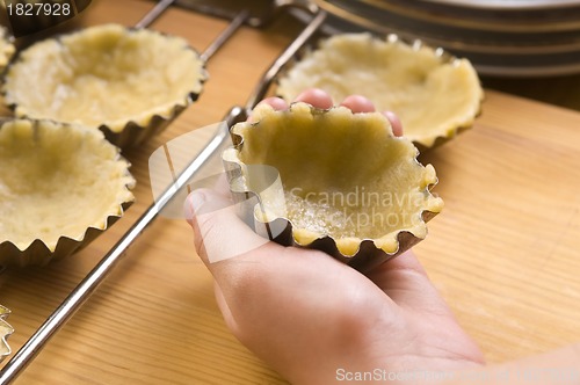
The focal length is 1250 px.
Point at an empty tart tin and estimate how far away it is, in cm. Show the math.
Pixel: (332, 183)
Endpoints: (230, 149), (432, 216)
Apparent size = √((432 - 230)² + (216 - 149)²) = 213 px
Actual size ≈ 7.8 cm
Distance = focal length × actual size / apparent size = 1250 × 7.8 / 213 = 45.8 cm
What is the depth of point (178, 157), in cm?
54.2
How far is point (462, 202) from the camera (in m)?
0.530
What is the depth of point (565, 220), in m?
0.519
